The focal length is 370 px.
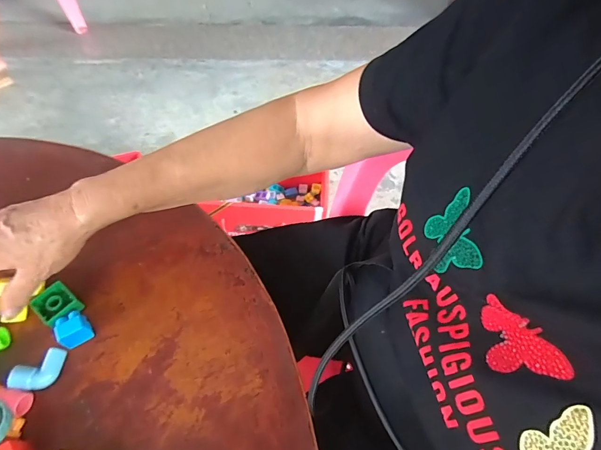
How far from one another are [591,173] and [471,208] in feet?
0.224

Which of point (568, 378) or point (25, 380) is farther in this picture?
point (25, 380)

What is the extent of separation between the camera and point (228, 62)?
1.545m

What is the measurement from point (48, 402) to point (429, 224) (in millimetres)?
358

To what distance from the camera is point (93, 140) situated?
4.379 feet

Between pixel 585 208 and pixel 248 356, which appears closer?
pixel 585 208

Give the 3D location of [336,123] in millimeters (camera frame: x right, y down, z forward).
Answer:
(30, -85, 310)

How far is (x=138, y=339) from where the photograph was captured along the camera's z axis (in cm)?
35.4

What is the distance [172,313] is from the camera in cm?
36.7

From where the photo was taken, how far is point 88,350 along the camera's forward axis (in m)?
0.346

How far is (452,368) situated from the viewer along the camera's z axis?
23.4 centimetres

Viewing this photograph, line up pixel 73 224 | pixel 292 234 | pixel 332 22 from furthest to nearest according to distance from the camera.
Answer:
pixel 332 22 → pixel 292 234 → pixel 73 224

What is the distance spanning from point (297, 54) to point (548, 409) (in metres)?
1.683

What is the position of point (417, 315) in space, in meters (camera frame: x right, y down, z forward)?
(0.087, 0.068, 0.276)

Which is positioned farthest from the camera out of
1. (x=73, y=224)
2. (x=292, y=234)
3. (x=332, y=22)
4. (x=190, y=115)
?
(x=332, y=22)

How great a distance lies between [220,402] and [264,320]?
83mm

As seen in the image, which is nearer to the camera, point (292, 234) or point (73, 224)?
point (73, 224)

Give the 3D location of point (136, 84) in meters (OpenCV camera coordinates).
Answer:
(-0.680, -0.582, 1.518)

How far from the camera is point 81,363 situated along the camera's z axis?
340 millimetres

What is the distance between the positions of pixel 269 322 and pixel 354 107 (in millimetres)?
216

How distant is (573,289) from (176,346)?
1.030 ft

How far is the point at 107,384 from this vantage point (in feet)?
1.085

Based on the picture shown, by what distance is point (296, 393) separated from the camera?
33.3 centimetres
